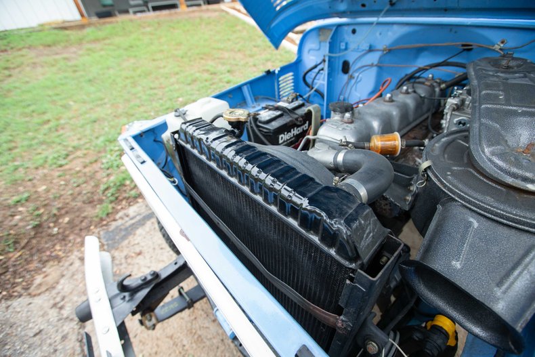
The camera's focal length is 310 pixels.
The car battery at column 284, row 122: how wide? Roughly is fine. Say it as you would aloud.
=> One hundred sixty-two millimetres.
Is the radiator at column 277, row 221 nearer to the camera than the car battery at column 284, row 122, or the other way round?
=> The radiator.
